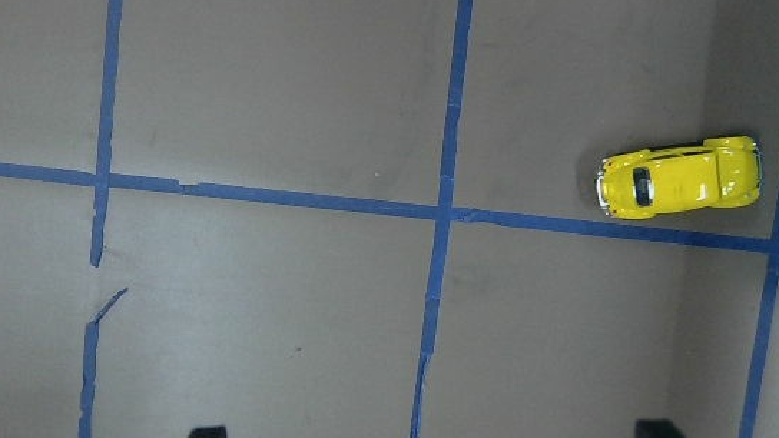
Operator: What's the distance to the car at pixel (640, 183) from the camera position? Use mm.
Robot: 443
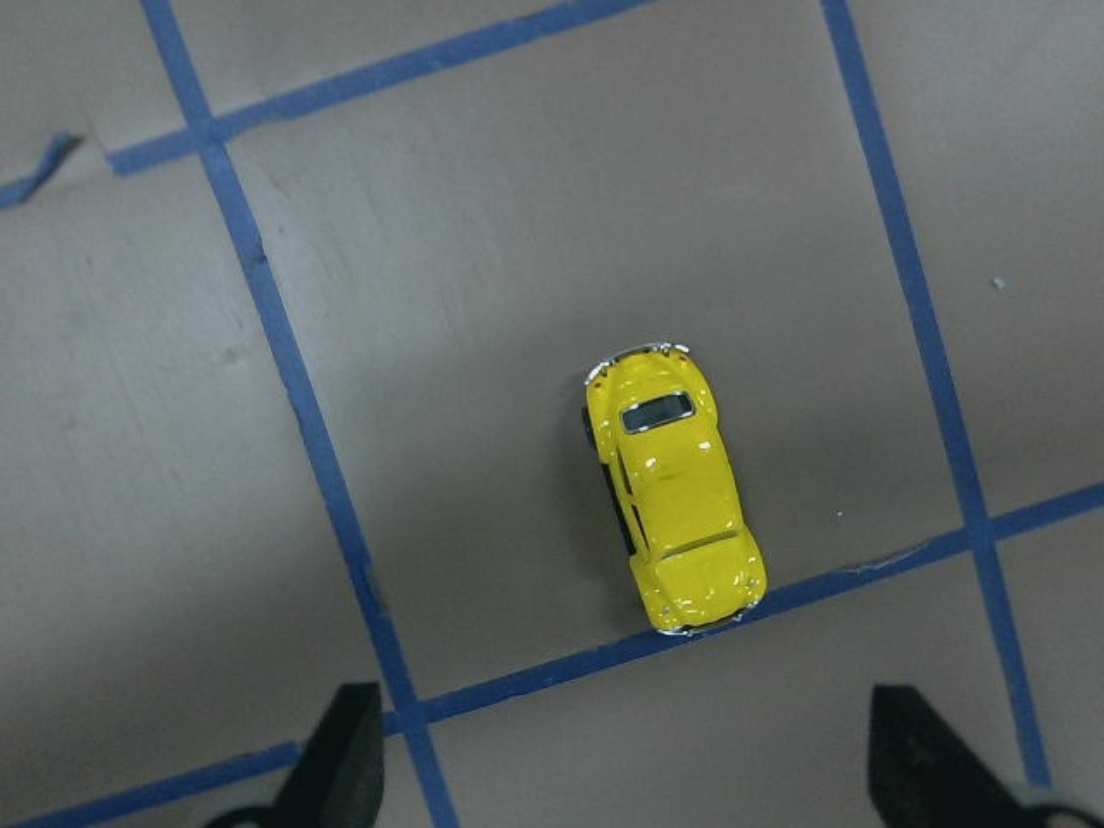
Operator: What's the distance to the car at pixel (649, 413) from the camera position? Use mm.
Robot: 276
